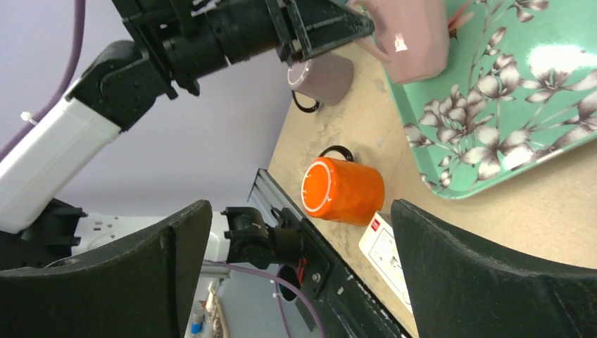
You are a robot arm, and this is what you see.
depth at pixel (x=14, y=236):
33.2 centimeters.
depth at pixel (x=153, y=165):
67.8 centimeters.
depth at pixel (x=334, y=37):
30.8 centimeters.
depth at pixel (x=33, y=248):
34.3 centimeters.
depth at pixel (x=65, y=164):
31.4 centimeters.
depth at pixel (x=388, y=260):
34.5 centimeters.
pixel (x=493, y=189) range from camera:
29.6 centimeters.
